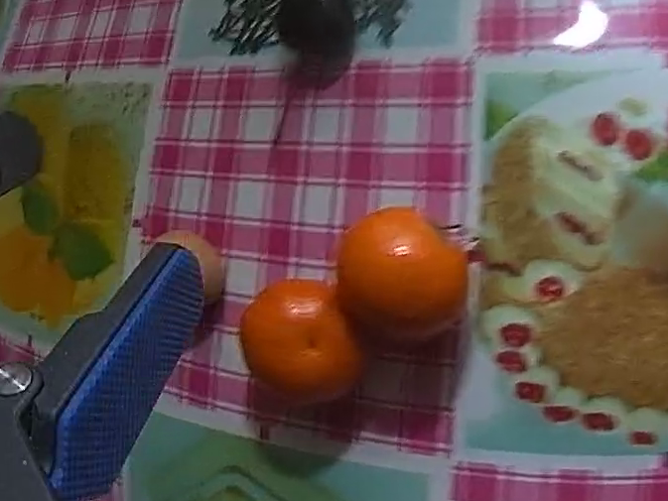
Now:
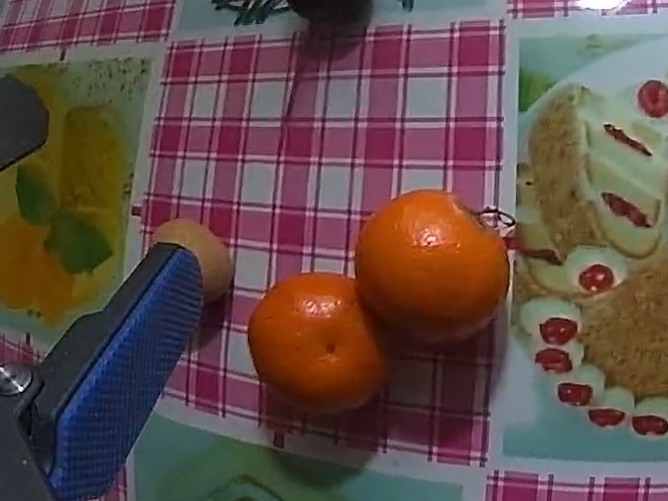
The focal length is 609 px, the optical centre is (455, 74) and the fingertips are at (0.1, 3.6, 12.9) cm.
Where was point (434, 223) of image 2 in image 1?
[404, 235]
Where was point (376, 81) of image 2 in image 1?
[357, 110]
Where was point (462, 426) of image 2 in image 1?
[429, 420]
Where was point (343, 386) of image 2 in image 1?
[323, 380]
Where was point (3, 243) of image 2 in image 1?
[7, 251]
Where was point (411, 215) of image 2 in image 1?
[384, 228]
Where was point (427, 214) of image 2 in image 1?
[398, 227]
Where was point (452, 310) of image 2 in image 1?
[418, 311]
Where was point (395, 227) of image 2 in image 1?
[370, 239]
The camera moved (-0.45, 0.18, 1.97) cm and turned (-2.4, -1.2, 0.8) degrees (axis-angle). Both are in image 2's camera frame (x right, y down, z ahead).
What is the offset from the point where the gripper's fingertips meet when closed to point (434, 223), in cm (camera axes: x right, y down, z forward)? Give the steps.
Same point in image 1: (404, 235)
Lens distortion: small
With the camera's turn undone = (404, 235) rotated by (2.4, 1.2, -0.8) degrees = (419, 208)
Disparity in x = 419 − 434 = -15 px
Pixels from centre = 419 − 455 = -36 px
Depth = (focal length × move right − pixels from centre × move ahead) ÷ disparity = (609 × (-0.45) − (-36) × 1.97) ÷ (-15) = (-274.05 − (-70.92)) ÷ (-15) = -203.13 ÷ (-15) = 13.5 cm
Right of the camera = (x − centre x) × depth ÷ focal length = (434 − 455) × 13.5 ÷ 609 = -0.5 cm
Down from the camera = (y − centre y) × depth ÷ focal length = (223 − 74) × 13.5 ÷ 609 = 3.3 cm
From the fingertips = (right, down, depth) − fingertips = (-0.5, 3.3, 13.5) − (0.1, 3.6, 12.9) = (-0.6, -0.3, 0.6) cm
Would closing now pinch that exact spot? maybe
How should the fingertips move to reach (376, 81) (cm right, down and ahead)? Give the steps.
Same point in image 1: (357, 110)
Lens distortion: small
With the camera's turn undone = (357, 110) rotated by (2.4, 1.2, -0.8) degrees = (371, 86)
Disparity in x = 371 − 376 = -5 px, too small to triangulate
Depth ≈ 17.4 cm
Right of the camera = (x − centre x) × depth ÷ focal length = (376 − 455) × 17.4 ÷ 609 = -2.3 cm
Down from the camera = (y − centre y) × depth ÷ focal length = (81 − 74) × 17.4 ÷ 609 = 0.2 cm
From the fingertips = (right, down, depth) − fingertips = (-2.3, 0.2, 17.4) − (0.1, 3.6, 12.9) = (-2.4, -3.4, 4.5) cm
Would closing now pinch that exact spot? no
